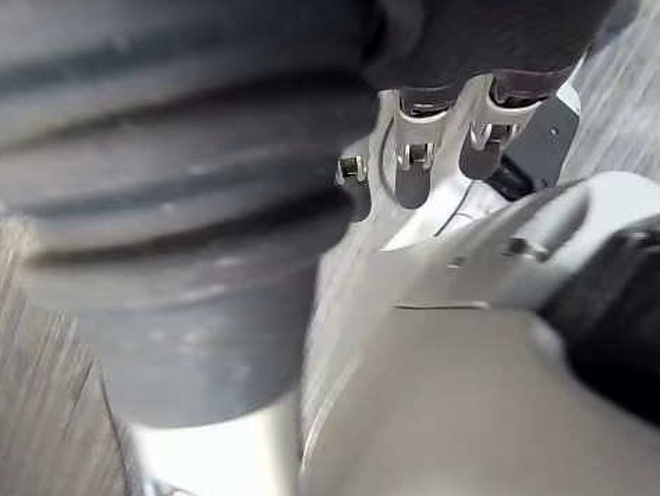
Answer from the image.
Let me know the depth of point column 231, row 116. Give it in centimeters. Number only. 4.6
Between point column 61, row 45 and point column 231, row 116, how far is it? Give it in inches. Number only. 0.7
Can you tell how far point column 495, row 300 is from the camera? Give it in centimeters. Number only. 12.8
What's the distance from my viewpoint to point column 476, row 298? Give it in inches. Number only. 5.3
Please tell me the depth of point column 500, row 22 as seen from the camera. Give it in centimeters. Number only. 8.6
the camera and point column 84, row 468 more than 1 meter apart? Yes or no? no
